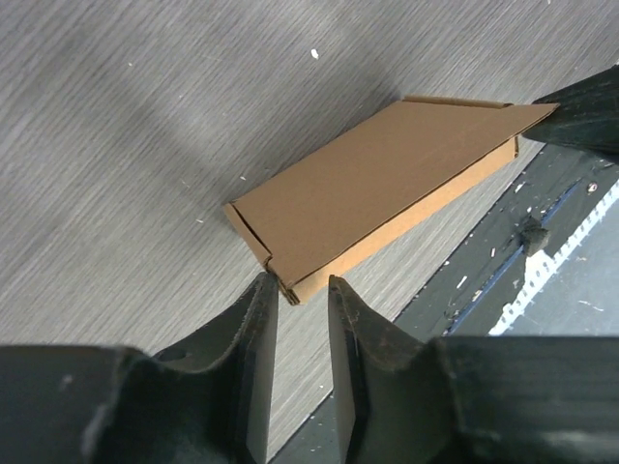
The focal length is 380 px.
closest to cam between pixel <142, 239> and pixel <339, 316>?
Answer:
pixel <339, 316>
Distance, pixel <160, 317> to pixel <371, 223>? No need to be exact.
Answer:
0.15 m
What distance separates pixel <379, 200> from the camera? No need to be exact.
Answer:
0.16 m
